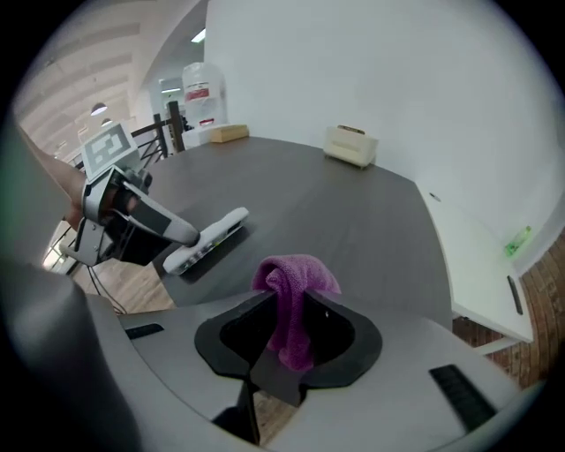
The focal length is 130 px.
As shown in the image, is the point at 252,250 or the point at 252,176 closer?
the point at 252,250

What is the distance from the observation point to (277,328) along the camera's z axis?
9.8 cm

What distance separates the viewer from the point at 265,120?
70.4 centimetres

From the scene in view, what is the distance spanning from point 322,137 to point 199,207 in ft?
2.193

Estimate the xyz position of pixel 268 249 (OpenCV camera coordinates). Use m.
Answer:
(-0.029, 0.039, 0.198)

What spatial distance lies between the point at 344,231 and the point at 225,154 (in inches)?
22.45

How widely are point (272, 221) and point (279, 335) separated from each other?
178mm

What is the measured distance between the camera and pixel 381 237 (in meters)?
0.228

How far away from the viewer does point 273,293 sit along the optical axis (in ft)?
0.310

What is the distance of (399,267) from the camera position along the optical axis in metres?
0.180

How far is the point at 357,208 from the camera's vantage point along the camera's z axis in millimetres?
285

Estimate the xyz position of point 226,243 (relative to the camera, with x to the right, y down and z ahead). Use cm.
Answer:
(-9.7, 3.1, 19.9)

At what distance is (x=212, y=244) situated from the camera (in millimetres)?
166

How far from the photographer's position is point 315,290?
0.315ft

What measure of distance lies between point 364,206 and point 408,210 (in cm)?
15.9

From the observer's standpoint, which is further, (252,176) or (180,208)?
(252,176)

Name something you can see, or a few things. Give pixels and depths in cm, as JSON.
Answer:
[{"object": "remote", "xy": [207, 238], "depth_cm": 15.5}]

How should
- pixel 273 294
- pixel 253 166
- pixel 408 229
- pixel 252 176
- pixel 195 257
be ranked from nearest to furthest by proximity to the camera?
1. pixel 273 294
2. pixel 195 257
3. pixel 408 229
4. pixel 252 176
5. pixel 253 166
